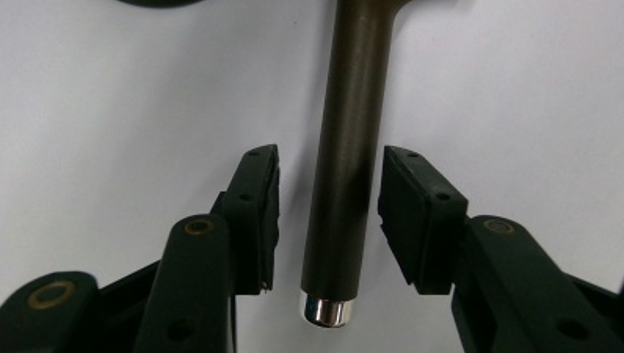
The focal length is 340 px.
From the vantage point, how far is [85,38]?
120 millimetres

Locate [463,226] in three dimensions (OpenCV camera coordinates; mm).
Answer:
(33, 11, 75)

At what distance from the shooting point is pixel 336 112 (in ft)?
0.31

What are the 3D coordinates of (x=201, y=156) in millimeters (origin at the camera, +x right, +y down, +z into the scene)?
(-40, -7, 124)

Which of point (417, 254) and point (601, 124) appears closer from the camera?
point (417, 254)

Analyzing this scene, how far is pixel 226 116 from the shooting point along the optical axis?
0.12 meters

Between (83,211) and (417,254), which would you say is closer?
(417,254)

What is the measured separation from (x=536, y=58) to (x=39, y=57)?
6.99 inches

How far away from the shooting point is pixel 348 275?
9.7 cm

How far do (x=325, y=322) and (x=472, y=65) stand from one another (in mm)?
99

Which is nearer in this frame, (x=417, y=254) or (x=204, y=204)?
(x=417, y=254)

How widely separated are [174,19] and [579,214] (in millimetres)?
162

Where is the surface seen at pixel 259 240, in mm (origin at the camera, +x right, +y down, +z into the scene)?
(-11, 13, 70)

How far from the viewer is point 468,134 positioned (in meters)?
0.12

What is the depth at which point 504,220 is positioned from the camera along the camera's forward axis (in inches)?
2.96

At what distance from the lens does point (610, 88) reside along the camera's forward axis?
0.12 metres

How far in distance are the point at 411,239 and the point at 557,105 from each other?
0.08 m

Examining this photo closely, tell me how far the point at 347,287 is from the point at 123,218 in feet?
0.29

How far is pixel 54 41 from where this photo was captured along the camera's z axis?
0.395 ft

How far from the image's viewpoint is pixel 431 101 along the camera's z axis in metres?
0.12
